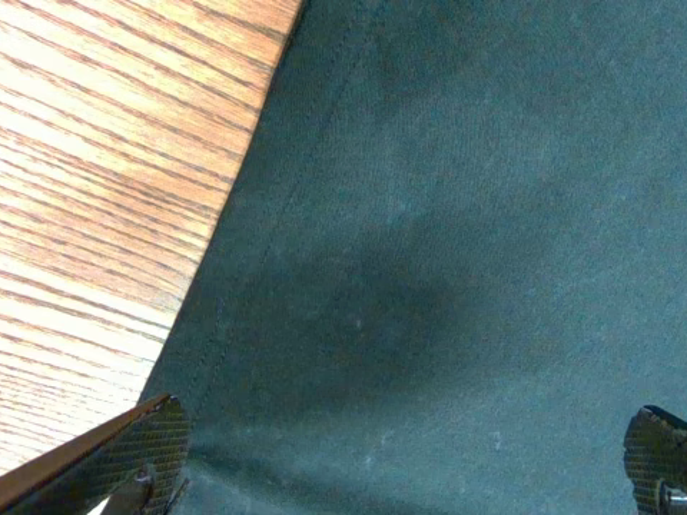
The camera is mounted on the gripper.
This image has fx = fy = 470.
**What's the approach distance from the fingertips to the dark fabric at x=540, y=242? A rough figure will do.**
About 8 centimeters.

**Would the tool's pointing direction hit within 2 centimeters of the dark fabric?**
Nope

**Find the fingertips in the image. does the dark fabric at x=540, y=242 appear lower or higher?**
Higher.

